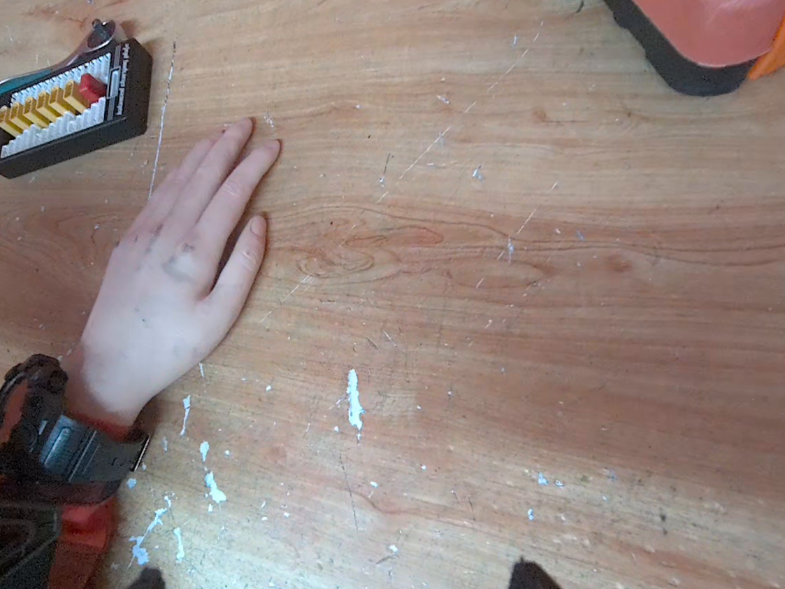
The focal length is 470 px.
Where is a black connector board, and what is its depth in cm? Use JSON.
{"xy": [56, 137], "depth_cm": 35.4}
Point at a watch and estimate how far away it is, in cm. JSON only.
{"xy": [42, 446], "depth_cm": 22.6}
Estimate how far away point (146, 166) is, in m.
0.337
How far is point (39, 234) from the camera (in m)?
0.361
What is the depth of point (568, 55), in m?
0.246
